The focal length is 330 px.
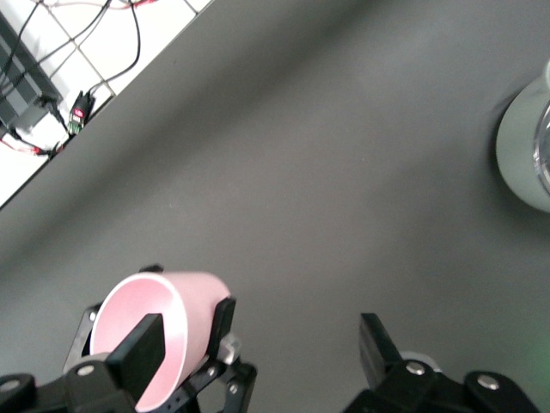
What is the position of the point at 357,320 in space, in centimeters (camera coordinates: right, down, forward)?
(16.5, 23.1, 68.1)

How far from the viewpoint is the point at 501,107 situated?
570mm

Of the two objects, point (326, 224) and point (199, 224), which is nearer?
point (326, 224)

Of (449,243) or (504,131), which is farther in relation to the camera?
(449,243)

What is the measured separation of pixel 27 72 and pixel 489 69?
86.6 cm

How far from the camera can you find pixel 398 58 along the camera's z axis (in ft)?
1.911

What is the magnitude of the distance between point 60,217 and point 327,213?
0.600 metres

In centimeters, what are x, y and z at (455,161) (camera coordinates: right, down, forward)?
(32.2, -8.4, 59.8)

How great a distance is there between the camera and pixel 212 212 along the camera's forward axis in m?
0.691

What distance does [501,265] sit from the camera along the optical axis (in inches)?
24.31

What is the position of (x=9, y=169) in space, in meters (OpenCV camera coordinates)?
(-0.608, -0.088, 0.748)

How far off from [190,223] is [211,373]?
511 mm

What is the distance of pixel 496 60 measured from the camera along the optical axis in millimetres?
559

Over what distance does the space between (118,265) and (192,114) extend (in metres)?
0.380

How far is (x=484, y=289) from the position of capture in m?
0.631

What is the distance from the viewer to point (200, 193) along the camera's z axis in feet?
2.255

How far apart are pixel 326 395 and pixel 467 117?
0.630m

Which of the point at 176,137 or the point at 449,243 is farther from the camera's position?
the point at 176,137

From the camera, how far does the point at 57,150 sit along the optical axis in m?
0.720

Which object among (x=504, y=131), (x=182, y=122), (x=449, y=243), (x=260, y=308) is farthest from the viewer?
(x=260, y=308)

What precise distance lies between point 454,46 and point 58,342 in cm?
107.2

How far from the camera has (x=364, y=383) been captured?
703 millimetres

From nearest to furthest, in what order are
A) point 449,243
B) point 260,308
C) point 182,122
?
point 449,243 → point 182,122 → point 260,308
